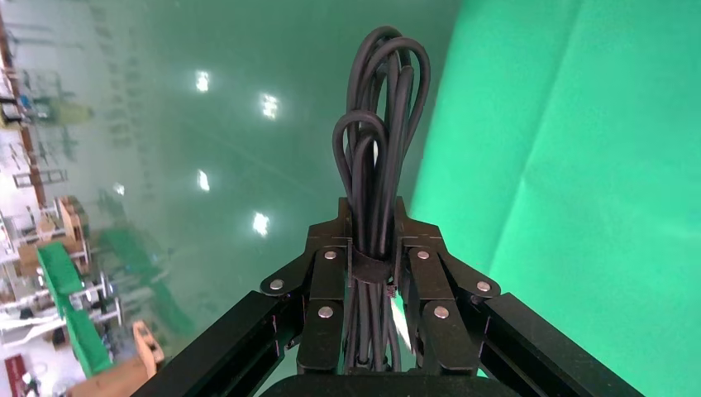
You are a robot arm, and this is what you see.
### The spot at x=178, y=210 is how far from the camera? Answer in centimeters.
94.8 cm.

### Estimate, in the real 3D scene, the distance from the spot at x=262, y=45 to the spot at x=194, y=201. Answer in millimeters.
457 mm.

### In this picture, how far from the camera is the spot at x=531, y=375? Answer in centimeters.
8.9 cm.

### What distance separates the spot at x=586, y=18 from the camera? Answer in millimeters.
301 mm.

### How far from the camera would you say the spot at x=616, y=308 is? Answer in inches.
13.3 in.

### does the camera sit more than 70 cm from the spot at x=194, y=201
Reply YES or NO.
YES.

